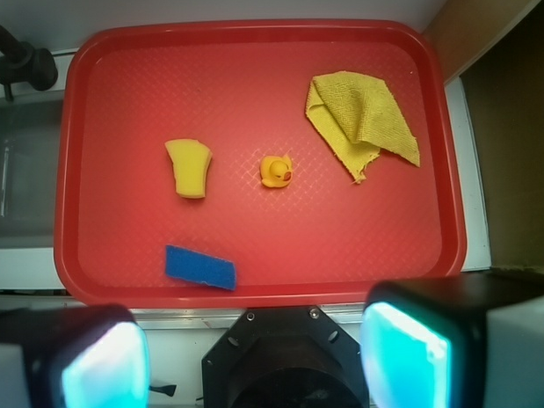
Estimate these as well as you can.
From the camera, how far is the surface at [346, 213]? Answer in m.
0.300 meters
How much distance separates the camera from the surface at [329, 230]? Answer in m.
0.296 meters
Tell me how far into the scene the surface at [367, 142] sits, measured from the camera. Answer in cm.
30.7 centimeters
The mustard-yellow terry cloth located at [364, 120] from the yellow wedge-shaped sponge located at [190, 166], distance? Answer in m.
0.170 meters
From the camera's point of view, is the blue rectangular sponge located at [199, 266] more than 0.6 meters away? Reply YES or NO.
NO
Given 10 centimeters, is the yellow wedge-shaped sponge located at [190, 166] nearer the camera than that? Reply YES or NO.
NO
